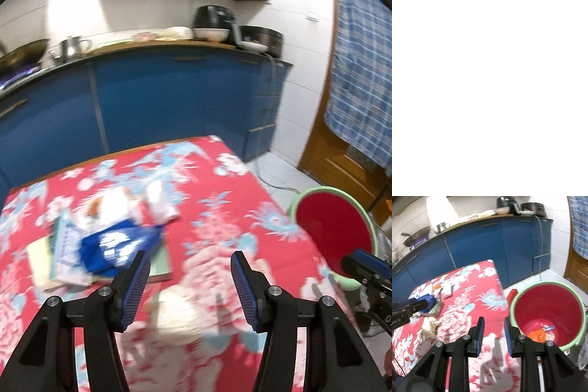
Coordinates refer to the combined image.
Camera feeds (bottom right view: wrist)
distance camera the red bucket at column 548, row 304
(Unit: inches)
13.3 inches or so.
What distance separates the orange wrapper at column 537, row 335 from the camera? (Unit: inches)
Its depth is about 13.7 inches.
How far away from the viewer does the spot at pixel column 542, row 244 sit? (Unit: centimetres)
The camera is 88.4 centimetres from the spot at pixel column 542, row 244.
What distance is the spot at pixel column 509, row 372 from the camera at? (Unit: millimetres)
114 millimetres or so.
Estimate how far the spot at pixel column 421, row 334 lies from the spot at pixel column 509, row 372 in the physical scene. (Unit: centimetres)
Looks like 26.8 centimetres.
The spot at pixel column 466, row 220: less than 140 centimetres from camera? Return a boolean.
True
